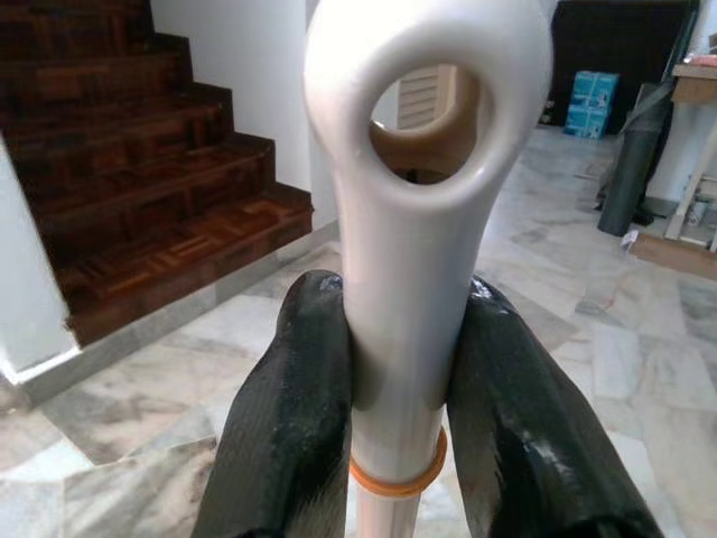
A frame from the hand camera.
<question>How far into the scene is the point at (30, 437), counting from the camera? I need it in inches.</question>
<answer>40.0</answer>
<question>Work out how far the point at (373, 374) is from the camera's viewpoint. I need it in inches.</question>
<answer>3.2</answer>
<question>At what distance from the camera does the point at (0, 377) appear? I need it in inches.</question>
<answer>42.6</answer>
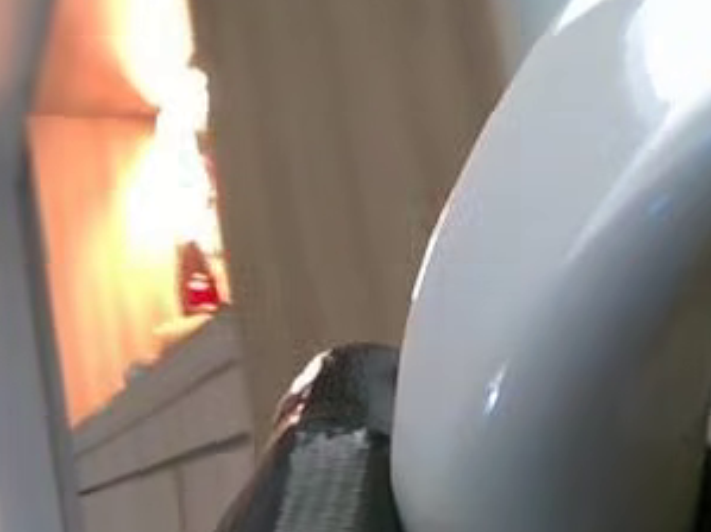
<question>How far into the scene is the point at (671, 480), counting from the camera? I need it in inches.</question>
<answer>2.3</answer>
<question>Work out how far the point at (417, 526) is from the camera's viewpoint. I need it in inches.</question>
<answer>2.5</answer>
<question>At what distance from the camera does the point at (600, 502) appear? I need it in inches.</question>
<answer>2.3</answer>
